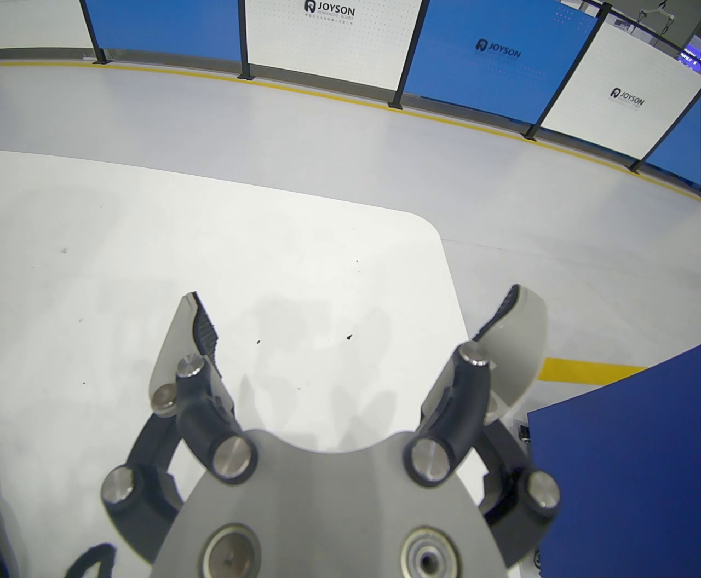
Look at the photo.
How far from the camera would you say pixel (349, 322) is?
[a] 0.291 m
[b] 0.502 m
a
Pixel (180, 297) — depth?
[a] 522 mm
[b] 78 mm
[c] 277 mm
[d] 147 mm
c
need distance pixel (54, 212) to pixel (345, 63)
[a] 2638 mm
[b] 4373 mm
a
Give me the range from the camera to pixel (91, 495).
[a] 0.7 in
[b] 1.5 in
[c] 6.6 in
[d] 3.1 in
c
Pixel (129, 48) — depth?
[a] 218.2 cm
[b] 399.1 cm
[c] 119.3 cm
a
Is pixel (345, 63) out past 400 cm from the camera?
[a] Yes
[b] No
b
